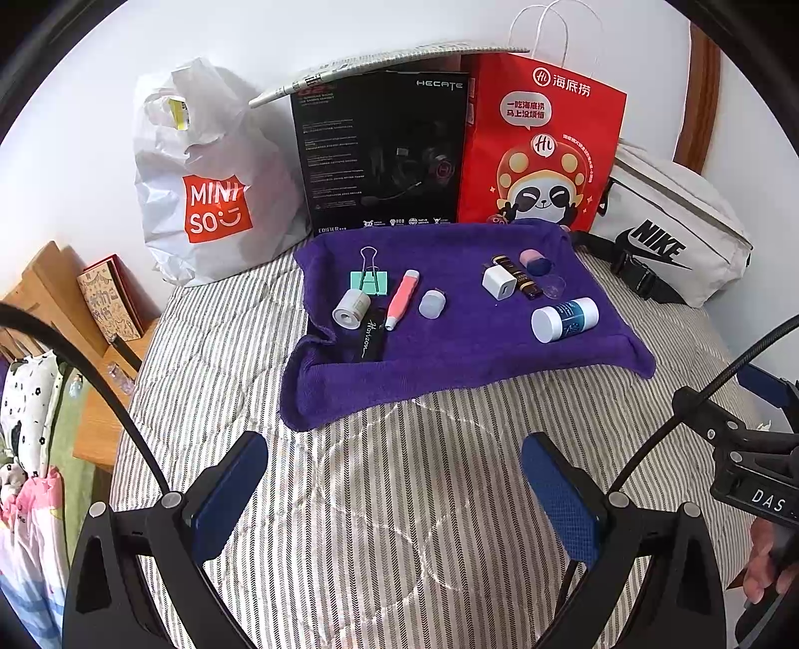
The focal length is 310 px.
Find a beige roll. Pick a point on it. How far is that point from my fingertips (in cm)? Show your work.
Where the fingertips would meet: pixel (393, 426), depth ≈ 13.1 cm
Beige roll: pixel (351, 309), depth ≈ 29.0 cm
Ahead = object depth - fingertip depth = 29.0 - 13.1 = 15.9 cm
Right of the fingertips ≈ -4.0 cm
Down from the fingertips ≈ -7.0 cm
Distance = √(ahead² + right² + down²) = √(15.9² + (-4.0)² + (-7.0)²) = 17.8 cm
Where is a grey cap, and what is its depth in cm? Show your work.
Position in the image: (432, 304)
Opposite edges: (426, 318), (438, 290)
Apparent size = √((438 - 426)² + (318 - 290)²) = 30 px
Actual size ≈ 3.1 cm
Depth = focal length × actual size / apparent size = 310 × 3.1 / 30 = 32.0 cm
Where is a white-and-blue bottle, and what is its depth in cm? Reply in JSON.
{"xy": [564, 319], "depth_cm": 27.1}
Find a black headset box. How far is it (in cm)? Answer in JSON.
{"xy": [384, 155], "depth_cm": 32.8}
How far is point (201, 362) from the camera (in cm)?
29.7
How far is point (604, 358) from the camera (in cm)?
26.9
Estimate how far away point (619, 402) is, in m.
0.252
